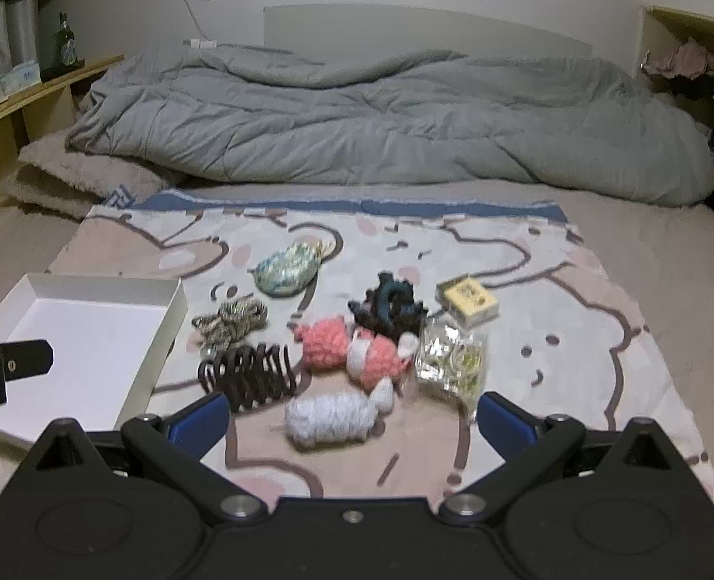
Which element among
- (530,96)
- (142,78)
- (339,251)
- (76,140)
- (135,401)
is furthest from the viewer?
(530,96)

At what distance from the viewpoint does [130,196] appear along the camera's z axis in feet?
2.249

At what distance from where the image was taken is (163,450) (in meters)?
0.068

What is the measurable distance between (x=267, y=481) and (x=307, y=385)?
115mm

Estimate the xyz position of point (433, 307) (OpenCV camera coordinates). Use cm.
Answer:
(9.9, 2.2, 48.9)

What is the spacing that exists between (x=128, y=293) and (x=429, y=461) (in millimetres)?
438

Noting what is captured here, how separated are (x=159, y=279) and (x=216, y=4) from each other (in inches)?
42.59

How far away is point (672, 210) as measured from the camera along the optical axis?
0.747 meters

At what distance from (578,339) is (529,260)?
0.166m

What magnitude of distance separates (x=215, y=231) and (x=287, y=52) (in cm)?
79.4

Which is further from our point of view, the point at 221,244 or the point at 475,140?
the point at 475,140

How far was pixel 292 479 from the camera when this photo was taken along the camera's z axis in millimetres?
305

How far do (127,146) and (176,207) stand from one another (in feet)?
0.727

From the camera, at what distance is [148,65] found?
822 mm

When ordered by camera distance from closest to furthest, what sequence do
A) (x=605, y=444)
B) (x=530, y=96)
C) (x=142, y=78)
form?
1. (x=605, y=444)
2. (x=142, y=78)
3. (x=530, y=96)

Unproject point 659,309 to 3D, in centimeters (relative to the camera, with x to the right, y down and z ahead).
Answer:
(48.4, 2.7, 47.6)

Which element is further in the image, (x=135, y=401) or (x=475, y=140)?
(x=475, y=140)

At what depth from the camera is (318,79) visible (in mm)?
948

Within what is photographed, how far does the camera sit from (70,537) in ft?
0.120

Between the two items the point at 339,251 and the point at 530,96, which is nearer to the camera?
the point at 339,251

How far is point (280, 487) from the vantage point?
29.7cm

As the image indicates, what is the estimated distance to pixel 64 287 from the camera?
1.515 feet

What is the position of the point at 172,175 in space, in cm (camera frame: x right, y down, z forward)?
(-42.9, -26.9, 79.4)
